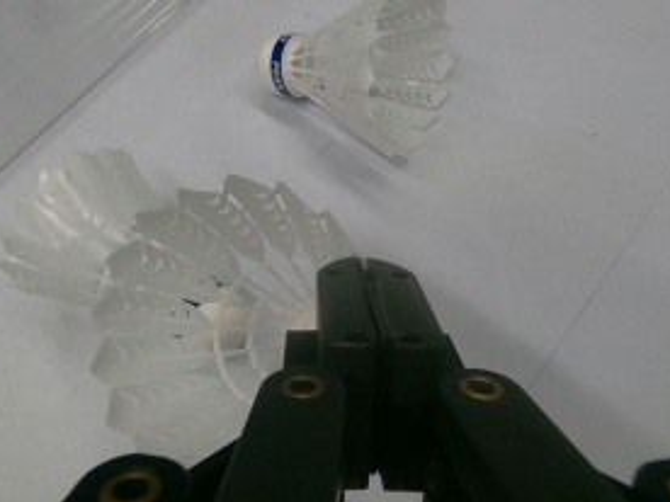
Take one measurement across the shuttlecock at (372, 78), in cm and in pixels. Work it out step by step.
Real span ≈ 7.8 cm
Edge pixels: (260, 78), (443, 78)
Apparent span = 443 - 260 = 183 px
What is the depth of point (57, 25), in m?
0.291
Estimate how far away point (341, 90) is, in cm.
19.2
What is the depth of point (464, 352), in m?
0.180
